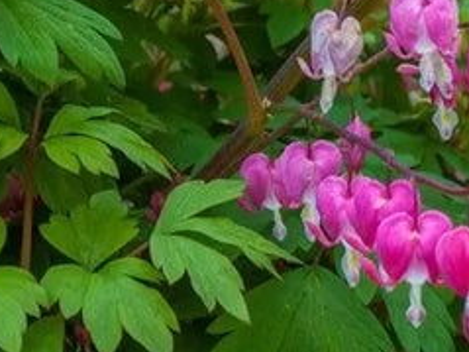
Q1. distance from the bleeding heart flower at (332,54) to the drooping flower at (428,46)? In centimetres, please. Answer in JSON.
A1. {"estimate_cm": 3.0}

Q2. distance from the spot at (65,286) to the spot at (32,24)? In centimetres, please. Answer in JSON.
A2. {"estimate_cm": 8.9}

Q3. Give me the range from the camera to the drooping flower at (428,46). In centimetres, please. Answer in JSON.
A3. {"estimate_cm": 63.6}

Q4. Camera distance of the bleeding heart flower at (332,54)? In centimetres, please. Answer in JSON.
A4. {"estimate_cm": 64.1}

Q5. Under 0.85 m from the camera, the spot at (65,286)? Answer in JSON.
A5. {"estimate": true}

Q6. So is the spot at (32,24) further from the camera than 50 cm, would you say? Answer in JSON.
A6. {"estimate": true}

